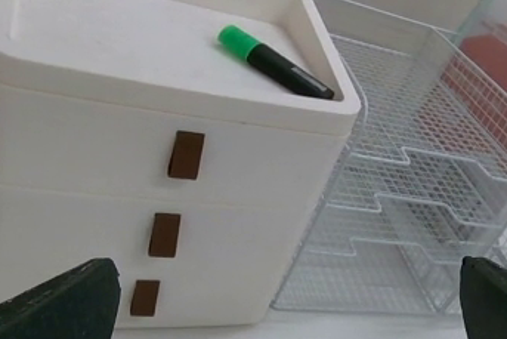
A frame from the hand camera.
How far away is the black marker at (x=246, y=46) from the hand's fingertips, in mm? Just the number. 354
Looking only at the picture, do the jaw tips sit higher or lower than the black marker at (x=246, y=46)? lower
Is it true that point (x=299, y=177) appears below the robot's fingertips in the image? no
